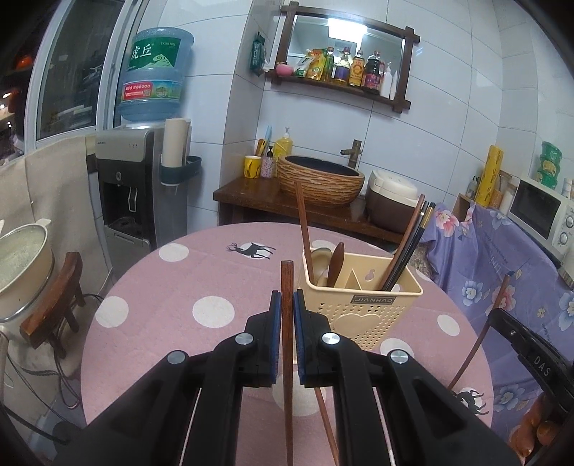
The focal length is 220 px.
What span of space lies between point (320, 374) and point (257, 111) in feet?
4.00

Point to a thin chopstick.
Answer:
[481,337]

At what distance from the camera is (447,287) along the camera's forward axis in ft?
2.29

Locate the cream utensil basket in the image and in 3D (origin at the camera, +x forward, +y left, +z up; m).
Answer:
(362, 308), at (0.217, -0.081, -0.073)

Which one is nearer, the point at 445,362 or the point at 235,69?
the point at 445,362

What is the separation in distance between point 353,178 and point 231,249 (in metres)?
0.54

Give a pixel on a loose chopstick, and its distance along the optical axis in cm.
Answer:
(325, 419), 20.2 cm

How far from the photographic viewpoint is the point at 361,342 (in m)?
0.26

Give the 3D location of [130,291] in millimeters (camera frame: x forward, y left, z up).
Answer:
(317, 285, -94)

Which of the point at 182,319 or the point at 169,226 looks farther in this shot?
the point at 169,226

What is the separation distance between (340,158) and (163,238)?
3.151 feet

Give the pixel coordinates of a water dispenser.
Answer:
[144, 172]

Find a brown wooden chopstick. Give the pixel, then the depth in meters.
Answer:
[287, 344], 0.125 meters

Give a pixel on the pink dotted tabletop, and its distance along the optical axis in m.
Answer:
(151, 323), 0.279 m

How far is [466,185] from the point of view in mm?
1005

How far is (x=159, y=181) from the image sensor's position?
0.68m

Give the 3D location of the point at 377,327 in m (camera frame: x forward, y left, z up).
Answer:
(0.240, -0.112, -0.107)

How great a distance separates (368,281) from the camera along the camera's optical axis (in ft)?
0.92

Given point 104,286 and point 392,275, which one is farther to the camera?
point 104,286

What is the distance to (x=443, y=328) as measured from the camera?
36.0cm

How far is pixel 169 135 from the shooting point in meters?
0.58

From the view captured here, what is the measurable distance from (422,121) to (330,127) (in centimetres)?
54.0

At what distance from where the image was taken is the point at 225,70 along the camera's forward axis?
64.0cm
